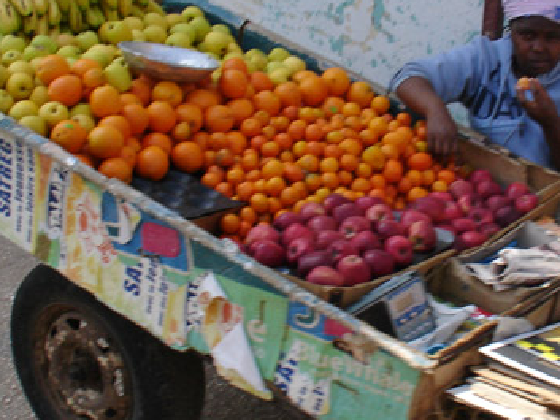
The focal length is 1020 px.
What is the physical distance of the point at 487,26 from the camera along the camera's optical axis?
4039 mm

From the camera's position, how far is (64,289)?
10.0 ft

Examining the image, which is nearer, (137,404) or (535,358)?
(535,358)

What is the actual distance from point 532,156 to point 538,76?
0.92 feet

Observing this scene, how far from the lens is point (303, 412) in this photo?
2445 millimetres

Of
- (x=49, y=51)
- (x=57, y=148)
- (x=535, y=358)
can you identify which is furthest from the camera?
(x=49, y=51)

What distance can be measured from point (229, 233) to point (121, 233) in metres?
0.34

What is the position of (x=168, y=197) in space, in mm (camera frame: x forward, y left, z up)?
(2982, 319, 37)

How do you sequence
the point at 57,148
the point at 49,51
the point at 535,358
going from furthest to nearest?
the point at 49,51, the point at 57,148, the point at 535,358

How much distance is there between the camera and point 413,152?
3281 millimetres

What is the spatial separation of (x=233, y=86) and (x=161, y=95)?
25 cm

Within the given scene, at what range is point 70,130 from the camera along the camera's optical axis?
9.64 ft

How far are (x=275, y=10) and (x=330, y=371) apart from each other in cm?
290

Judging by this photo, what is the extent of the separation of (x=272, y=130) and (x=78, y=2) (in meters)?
1.00

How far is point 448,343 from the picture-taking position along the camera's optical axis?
7.80 feet

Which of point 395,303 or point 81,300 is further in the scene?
point 81,300

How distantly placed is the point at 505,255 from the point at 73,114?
133cm

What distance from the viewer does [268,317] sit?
2408 mm

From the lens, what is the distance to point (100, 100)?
3.11 meters

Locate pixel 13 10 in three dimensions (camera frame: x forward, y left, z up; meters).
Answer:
(3.64, 0.92, 0.70)

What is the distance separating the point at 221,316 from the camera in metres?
2.53

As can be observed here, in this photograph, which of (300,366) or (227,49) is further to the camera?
(227,49)

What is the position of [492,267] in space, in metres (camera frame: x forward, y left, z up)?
(2.63, -0.56, -0.15)
